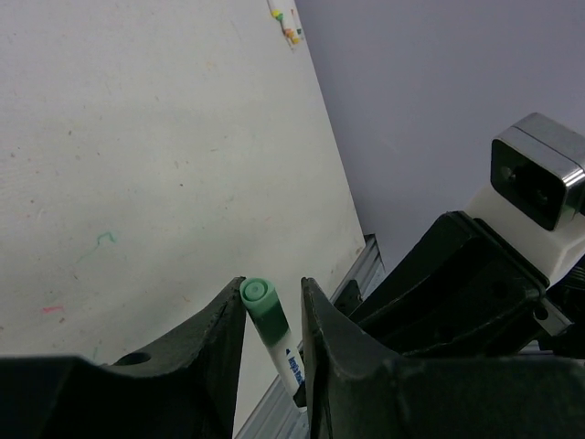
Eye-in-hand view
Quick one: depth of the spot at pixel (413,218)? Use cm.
Approximately 78.2 cm.
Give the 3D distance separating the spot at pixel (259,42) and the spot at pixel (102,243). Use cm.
Approximately 40.7 cm.
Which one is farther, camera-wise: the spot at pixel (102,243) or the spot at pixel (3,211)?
The spot at pixel (102,243).
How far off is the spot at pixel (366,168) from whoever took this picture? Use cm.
Approximately 79.0 cm.
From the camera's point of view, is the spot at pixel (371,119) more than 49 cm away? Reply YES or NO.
YES.
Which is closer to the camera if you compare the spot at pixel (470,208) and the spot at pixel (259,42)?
The spot at pixel (470,208).
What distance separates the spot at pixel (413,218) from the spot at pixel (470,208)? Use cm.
Approximately 60.2 cm.
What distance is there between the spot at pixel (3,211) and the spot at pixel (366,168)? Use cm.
Approximately 67.2 cm.
